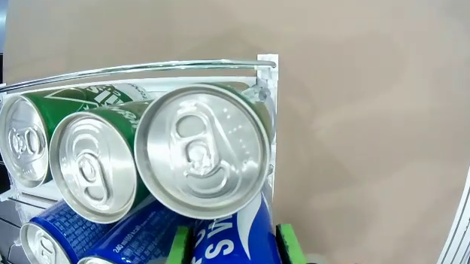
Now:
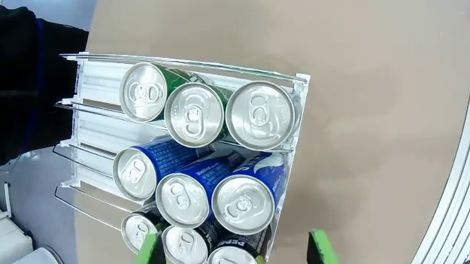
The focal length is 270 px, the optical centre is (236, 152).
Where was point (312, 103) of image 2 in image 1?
[287, 91]
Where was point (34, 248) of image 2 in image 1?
out of view
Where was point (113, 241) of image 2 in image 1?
out of view
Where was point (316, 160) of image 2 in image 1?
[306, 170]
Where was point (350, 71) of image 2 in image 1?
[333, 38]
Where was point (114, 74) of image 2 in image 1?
hidden
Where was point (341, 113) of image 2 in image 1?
[329, 100]
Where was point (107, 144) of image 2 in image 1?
[44, 190]
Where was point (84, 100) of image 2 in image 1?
hidden
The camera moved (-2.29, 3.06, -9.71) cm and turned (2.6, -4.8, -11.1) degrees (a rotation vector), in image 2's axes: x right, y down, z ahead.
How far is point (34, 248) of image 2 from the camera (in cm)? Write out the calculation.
Match in image 1: out of view, so can't triangulate
Estimated depth: about 198.3 cm
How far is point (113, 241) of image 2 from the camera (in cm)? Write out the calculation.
Match in image 1: out of view, so can't triangulate
Estimated depth: about 45.2 cm
